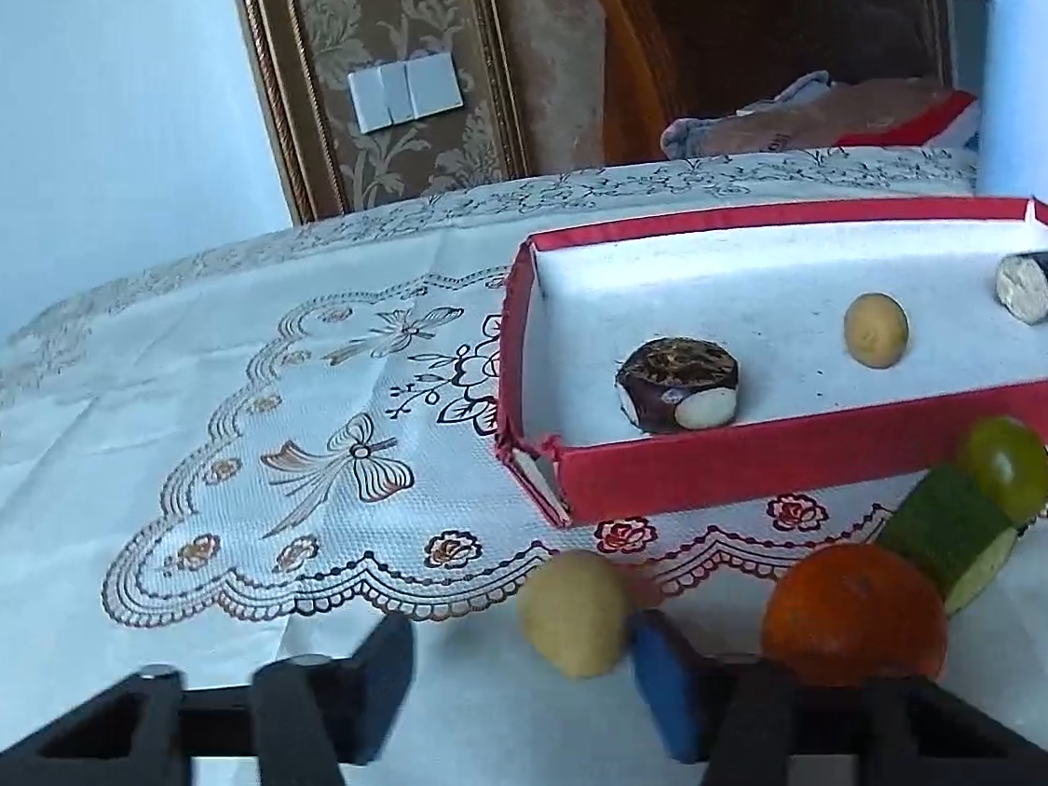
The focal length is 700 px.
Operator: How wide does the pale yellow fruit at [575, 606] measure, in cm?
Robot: 2.8 centimetres.
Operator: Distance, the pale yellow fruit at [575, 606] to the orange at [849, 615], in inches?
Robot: 2.4 inches.
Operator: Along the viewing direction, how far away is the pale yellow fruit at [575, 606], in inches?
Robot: 6.1 inches.
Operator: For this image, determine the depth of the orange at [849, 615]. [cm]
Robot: 13.0 centimetres.
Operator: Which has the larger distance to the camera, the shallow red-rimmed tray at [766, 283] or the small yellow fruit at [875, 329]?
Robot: The shallow red-rimmed tray.
